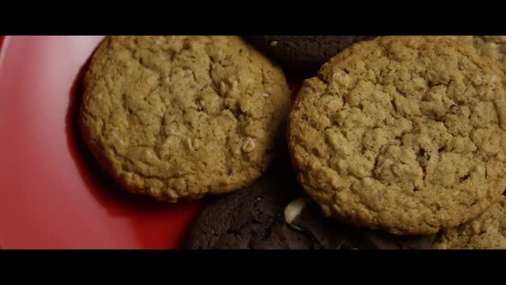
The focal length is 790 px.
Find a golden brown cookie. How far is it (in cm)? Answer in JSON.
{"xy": [183, 113], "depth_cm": 27.6}
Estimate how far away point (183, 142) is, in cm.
27.3
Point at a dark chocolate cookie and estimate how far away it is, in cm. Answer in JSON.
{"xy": [282, 221], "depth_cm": 26.9}
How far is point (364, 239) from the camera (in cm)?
26.2
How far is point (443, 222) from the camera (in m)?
0.25
